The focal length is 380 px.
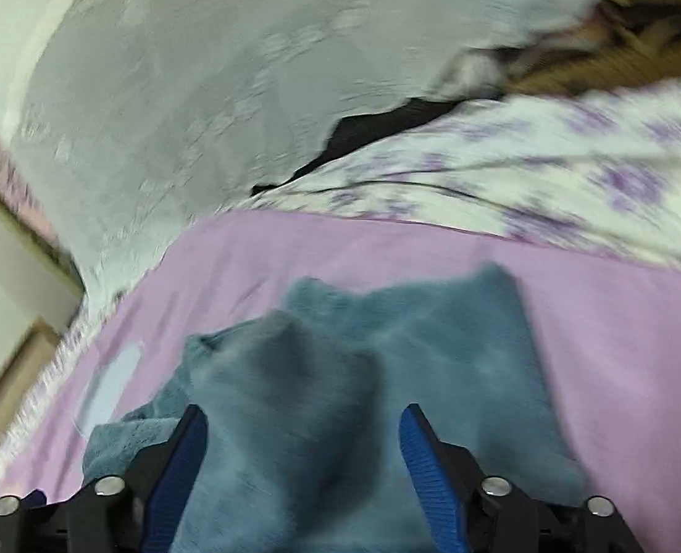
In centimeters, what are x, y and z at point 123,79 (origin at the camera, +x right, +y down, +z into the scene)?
(-38.0, -37.4, 54.6)

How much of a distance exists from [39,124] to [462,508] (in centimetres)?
102.4

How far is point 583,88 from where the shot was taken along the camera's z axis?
322 millimetres

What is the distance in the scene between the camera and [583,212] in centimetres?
20.7

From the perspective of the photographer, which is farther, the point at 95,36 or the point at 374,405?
the point at 95,36

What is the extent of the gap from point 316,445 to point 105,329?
65.2cm

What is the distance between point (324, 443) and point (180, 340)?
0.961 feet

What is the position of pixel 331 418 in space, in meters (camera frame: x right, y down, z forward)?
(-0.004, 0.069, 0.177)

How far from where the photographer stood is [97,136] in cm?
64.5

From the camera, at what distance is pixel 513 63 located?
38.1cm

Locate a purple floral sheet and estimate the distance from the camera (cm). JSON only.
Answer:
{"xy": [611, 179], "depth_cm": 20.2}

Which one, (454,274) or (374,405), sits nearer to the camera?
(374,405)

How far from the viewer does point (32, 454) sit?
435 millimetres

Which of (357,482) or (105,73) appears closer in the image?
(357,482)

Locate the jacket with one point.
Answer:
[315, 389]

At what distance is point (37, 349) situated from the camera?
1237mm

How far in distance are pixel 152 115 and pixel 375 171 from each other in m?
0.463

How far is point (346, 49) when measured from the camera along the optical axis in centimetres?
44.7

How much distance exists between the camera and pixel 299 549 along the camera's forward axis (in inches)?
5.65
